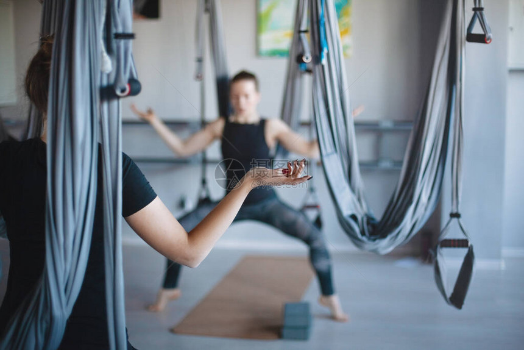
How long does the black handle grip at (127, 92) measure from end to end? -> 0.14 metres
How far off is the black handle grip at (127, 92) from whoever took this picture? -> 2.32 metres
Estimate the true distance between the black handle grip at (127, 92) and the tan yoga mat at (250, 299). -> 2.16 metres
